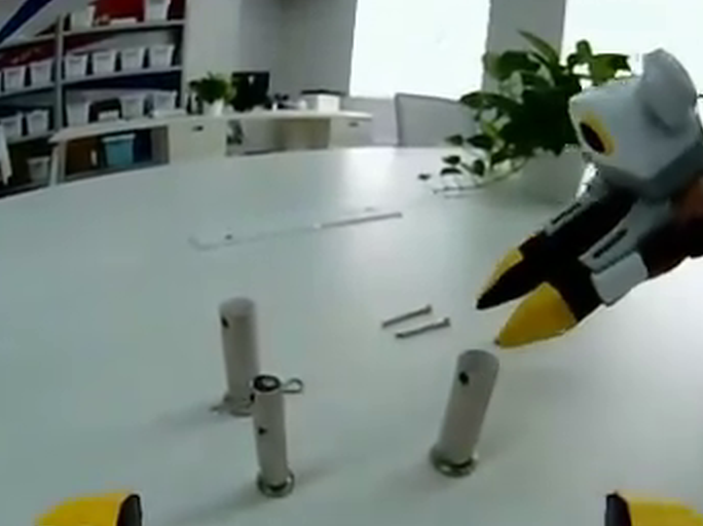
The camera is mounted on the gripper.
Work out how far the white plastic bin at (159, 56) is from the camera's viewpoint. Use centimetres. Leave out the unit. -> 401.7
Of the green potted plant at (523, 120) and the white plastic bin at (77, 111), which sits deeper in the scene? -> white plastic bin
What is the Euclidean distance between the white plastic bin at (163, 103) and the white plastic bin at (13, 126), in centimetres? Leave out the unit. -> 185.9
